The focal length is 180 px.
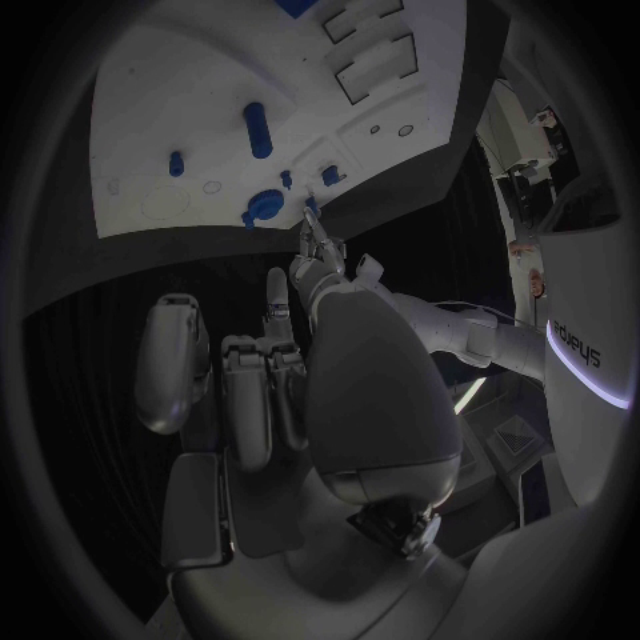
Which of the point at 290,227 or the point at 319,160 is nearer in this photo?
the point at 319,160

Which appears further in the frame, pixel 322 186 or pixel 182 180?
pixel 322 186

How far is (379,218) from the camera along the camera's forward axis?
61.9cm

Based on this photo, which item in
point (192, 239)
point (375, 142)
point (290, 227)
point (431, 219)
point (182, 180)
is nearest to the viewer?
point (182, 180)

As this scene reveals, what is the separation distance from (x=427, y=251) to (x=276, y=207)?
4.540ft

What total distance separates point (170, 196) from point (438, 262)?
5.160ft

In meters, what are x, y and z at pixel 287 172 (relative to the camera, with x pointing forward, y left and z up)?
(0.220, 0.039, 0.165)

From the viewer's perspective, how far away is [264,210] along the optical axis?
26.5 cm

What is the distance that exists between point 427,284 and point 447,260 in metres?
0.262

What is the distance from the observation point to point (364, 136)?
7.14 inches

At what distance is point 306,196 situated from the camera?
0.307 metres

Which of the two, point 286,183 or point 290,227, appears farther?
point 290,227

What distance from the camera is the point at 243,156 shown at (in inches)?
6.08

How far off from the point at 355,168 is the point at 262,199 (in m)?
0.158

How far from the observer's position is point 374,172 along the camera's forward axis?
0.285 m

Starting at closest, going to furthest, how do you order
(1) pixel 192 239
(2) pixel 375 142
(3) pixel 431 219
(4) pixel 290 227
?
(2) pixel 375 142 < (1) pixel 192 239 < (4) pixel 290 227 < (3) pixel 431 219

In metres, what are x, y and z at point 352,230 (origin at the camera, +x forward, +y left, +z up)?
(0.676, -0.149, 0.285)

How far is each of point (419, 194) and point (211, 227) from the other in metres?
0.570

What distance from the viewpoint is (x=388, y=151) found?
22.3cm

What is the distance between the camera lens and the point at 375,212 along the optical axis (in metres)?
0.538

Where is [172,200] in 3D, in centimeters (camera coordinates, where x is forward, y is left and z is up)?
(16.2, 17.6, 11.7)

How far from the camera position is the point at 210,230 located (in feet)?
0.911

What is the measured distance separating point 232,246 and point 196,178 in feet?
0.859
